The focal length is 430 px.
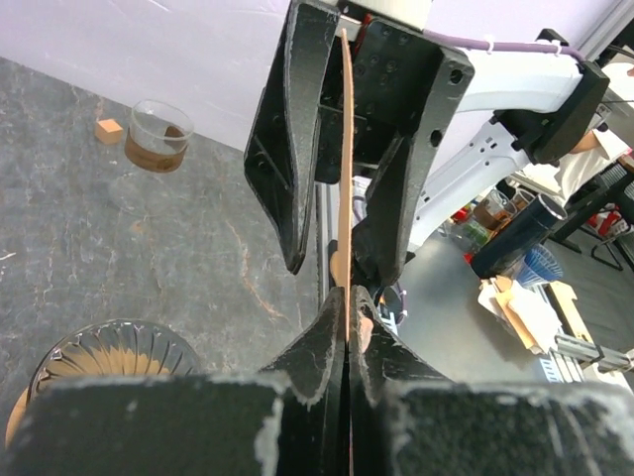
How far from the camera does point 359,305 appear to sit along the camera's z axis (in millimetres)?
117

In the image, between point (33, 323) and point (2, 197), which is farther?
point (2, 197)

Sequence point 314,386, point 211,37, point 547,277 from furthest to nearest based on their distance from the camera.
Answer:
point 547,277 → point 211,37 → point 314,386

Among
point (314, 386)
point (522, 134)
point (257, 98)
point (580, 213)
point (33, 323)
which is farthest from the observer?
point (580, 213)

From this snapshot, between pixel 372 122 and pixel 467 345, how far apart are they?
23.23 inches

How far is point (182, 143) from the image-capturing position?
55.6 cm

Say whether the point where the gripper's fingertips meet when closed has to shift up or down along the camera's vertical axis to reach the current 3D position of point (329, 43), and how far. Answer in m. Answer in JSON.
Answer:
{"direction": "up", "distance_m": 0.109}

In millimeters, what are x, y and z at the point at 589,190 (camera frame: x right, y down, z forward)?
(2335, -403, 3460)

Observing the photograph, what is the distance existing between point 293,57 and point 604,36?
2.809 ft

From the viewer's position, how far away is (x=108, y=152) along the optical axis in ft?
2.146

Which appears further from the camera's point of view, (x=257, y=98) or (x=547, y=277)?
(x=547, y=277)

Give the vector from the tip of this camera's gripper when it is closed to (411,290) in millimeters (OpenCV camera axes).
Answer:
(160, 74, 609)

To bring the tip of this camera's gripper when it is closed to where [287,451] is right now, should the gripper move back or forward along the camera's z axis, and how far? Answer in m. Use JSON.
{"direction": "back", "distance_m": 0.110}

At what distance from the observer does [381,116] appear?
24.2 centimetres

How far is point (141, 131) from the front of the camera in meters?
0.525

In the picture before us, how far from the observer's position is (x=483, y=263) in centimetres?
88.4

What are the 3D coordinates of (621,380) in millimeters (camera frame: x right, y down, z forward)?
(674, 315, 885)

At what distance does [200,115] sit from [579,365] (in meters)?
0.902

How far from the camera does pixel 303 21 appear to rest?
191 mm

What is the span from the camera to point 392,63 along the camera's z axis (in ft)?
0.729

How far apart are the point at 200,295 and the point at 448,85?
0.433 meters

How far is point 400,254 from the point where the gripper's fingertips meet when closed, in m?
0.076

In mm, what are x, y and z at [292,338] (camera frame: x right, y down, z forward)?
(-31, 135, 580)

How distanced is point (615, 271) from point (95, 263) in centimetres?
431.7

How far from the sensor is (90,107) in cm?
70.2

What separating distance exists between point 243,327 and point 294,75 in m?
0.416
